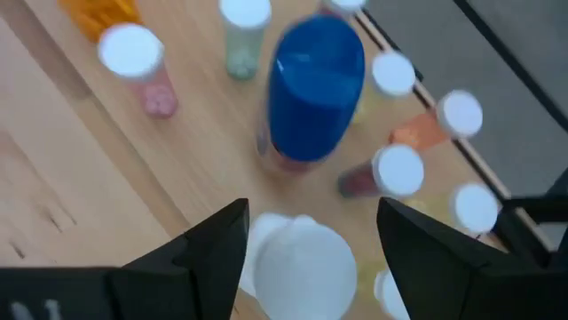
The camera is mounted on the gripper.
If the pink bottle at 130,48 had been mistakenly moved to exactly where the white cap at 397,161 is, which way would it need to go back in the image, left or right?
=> left
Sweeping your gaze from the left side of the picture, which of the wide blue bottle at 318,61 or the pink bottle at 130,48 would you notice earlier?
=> the pink bottle
